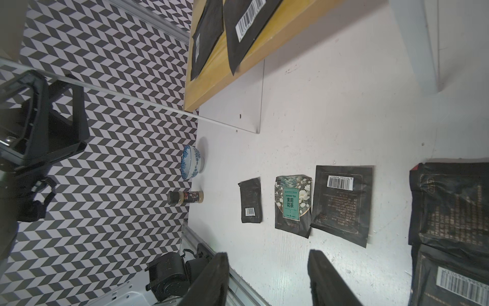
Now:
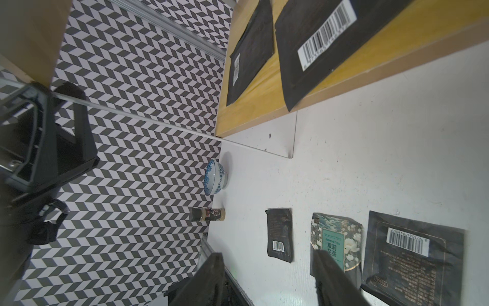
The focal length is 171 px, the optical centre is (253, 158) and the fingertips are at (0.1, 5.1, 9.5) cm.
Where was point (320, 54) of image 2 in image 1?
[248, 28]
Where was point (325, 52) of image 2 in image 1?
[250, 26]
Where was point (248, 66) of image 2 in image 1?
[205, 44]
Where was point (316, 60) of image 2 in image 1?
[246, 33]
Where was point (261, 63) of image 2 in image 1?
[215, 40]
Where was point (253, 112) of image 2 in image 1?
[210, 82]
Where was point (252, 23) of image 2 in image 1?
[208, 6]
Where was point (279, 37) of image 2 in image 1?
[225, 17]
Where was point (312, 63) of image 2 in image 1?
[244, 36]
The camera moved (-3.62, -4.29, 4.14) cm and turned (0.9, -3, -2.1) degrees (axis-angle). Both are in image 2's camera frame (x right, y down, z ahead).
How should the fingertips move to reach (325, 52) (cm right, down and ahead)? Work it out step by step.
Match in image 1: (250, 26)
Lens distortion: small
Corrected for the turn = (250, 26) rotated by (-0.9, 3, 2.1) degrees = (264, 30)
Parallax in x = 264 - 325 = -61 px
Pixels from centre = 264 - 253 = 11 px
Depth = (focal length × move right - pixels from centre × move ahead) / parallax = (171 × (-3.62) - 11 × 4.14) / (-61) = (-619.02 - 45.54) / (-61) = -664.56 / (-61) = 10.9 cm
Right of the camera ≈ 4.6 cm
Down from the camera ≈ -6.3 cm
Offset = (right, down, depth) - fingertips = (4.6, -6.3, 10.9) - (0.1, 5.1, 9.5) = (4.5, -11.4, 1.4) cm
If I closed now, would that point be between the fingertips? no
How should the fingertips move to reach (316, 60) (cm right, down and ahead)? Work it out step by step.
Match in image 1: (246, 33)
Lens distortion: small
Corrected for the turn = (246, 33) rotated by (-0.9, 3, 2.1) degrees = (259, 37)
Parallax in x = 259 - 316 = -57 px
Pixels from centre = 259 - 253 = 6 px
Depth = (focal length × move right - pixels from centre × move ahead) / parallax = (171 × (-3.62) - 6 × 4.14) / (-57) = (-619.02 - 24.84) / (-57) = -643.86 / (-57) = 11.3 cm
Right of the camera ≈ 4.2 cm
Down from the camera ≈ -6.1 cm
Offset = (right, down, depth) - fingertips = (4.2, -6.1, 11.3) - (0.1, 5.1, 9.5) = (4.1, -11.2, 1.8) cm
If I closed now, would that point be between the fingertips? no
